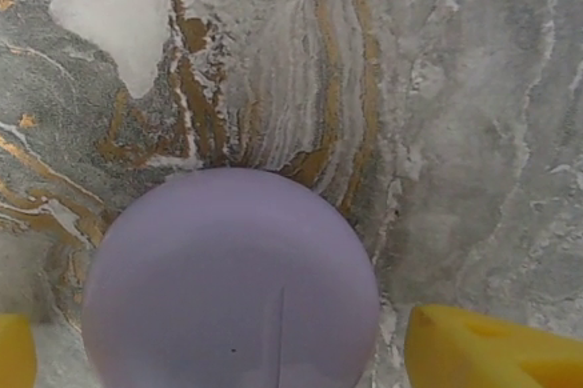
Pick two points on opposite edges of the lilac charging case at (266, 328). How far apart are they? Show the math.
Actual span ≈ 4.9 cm
Edge pixels: (104, 240), (359, 379)
Span in pixels = sqrt((359 - 104)^2 + (379 - 240)^2) = 290 px
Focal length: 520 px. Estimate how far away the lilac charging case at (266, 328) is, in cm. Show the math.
Depth = focal length * actual span / span in pixels = 520 * 4.9 / 290 = 8.8 cm
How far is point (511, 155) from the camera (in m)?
0.095
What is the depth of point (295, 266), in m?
0.080
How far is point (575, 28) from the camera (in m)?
0.089
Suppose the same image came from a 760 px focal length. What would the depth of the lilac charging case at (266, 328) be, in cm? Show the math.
Depth = focal length * actual span / span in pixels = 760 * 4.9 / 290 = 12.8 cm
